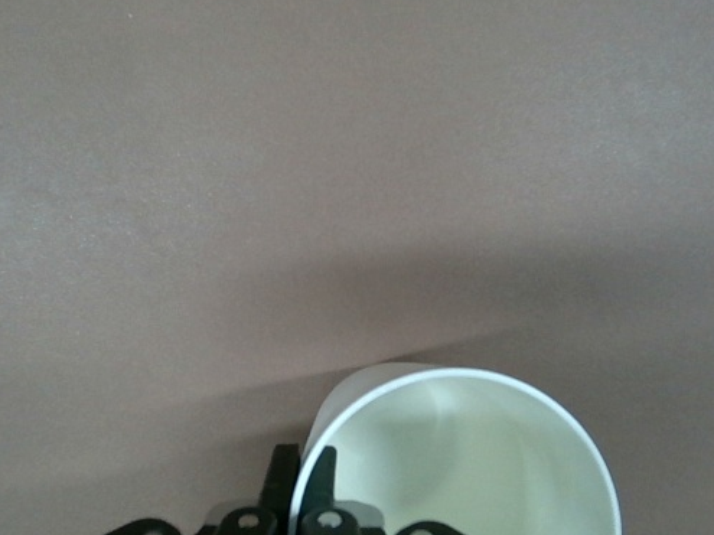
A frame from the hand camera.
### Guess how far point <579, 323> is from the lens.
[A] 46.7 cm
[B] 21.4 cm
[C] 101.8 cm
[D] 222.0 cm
[B]

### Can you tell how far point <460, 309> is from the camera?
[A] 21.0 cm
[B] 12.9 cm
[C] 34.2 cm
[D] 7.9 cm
[A]

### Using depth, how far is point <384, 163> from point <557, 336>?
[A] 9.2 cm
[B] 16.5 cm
[A]

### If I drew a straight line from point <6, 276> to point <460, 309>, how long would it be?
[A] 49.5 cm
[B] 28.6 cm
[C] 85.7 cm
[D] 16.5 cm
[D]

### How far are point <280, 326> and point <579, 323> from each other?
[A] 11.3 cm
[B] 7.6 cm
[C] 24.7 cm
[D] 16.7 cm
[A]

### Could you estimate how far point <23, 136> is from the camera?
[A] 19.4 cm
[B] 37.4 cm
[A]

